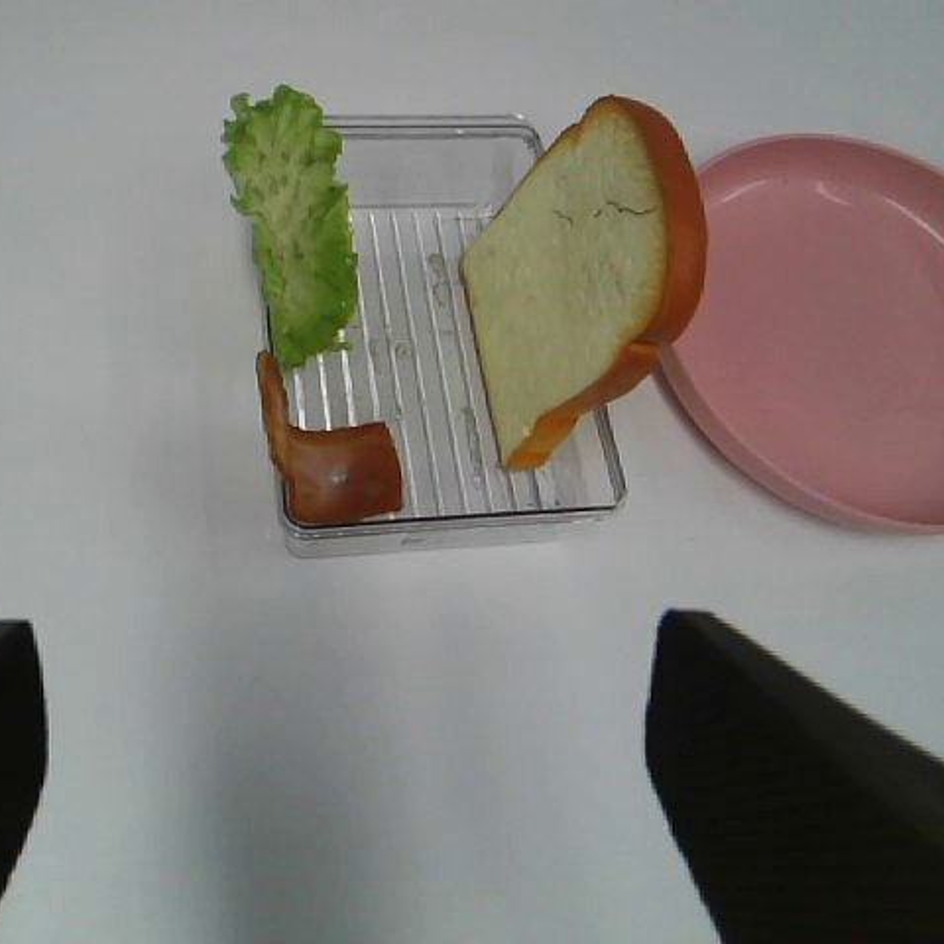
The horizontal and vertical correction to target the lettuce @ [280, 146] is 2.2 cm to the left and 3.9 cm up.
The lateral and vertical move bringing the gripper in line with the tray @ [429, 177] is 4.6 cm to the right and 2.0 cm up.
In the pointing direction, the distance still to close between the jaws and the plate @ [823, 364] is 33.8 cm.
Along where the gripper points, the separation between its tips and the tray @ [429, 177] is 37.1 cm.
